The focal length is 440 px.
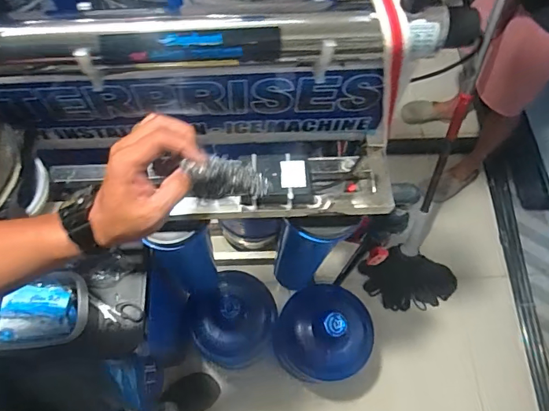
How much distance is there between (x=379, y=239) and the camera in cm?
85.2

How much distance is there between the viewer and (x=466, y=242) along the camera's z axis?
1.683 metres

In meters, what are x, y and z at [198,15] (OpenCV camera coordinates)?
(-0.080, -0.199, 0.455)

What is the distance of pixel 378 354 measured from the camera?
1.570m

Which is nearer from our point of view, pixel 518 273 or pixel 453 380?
pixel 453 380

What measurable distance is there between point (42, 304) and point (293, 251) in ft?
1.914

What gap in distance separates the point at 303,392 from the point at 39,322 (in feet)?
3.369

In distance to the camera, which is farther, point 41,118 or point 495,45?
point 495,45

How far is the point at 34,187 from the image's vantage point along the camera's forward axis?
1.902ft

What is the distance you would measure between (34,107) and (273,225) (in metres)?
0.931

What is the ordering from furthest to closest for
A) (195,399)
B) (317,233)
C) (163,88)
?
1. (195,399)
2. (317,233)
3. (163,88)

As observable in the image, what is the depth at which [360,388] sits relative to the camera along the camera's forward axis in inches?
59.58

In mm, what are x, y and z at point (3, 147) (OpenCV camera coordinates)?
(-340, -73, 530)

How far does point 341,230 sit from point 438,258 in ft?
3.681

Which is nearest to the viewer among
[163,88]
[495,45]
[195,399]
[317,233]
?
[163,88]

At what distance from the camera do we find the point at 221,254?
1.545 meters

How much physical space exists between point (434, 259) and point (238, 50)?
1.407m

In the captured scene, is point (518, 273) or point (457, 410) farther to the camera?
point (518, 273)

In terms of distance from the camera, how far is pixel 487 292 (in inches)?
64.80

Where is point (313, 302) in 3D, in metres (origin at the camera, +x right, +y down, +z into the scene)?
(0.104, 0.266, 1.246)

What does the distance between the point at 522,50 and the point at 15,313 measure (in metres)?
1.328

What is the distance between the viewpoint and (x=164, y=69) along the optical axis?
50.2cm

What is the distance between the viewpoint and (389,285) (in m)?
1.638
